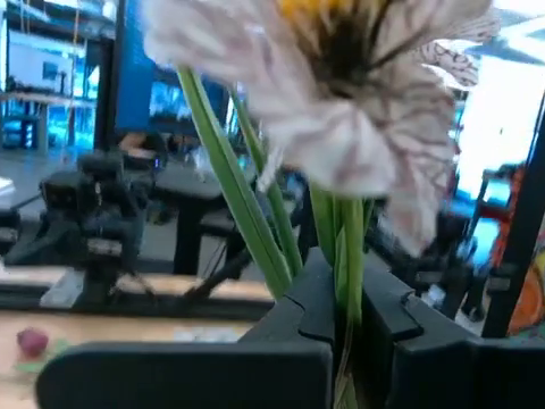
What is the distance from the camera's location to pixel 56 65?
174.84 inches

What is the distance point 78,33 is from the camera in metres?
4.42

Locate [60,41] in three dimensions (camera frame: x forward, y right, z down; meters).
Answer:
(4.415, -2.411, -1.865)

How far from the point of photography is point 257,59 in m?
0.08

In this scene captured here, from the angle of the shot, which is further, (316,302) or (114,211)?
(114,211)

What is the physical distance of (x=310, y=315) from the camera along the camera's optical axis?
0.07 metres

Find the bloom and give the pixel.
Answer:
(328, 78)

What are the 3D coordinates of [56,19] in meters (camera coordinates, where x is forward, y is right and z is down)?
(4.383, -2.441, -2.094)

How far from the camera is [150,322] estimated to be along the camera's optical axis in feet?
2.23

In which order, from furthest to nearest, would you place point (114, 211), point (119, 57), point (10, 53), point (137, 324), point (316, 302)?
point (10, 53)
point (119, 57)
point (137, 324)
point (114, 211)
point (316, 302)

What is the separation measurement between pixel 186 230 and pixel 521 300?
1872mm

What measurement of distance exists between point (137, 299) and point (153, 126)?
65.6 cm

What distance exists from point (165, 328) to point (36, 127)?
472.4 centimetres

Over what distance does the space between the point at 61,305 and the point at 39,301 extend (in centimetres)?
3.9

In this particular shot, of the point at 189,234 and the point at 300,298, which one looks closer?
the point at 300,298

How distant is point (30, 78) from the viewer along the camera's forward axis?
4422 mm

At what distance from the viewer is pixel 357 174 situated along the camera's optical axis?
0.08m

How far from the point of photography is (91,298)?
2.235 feet
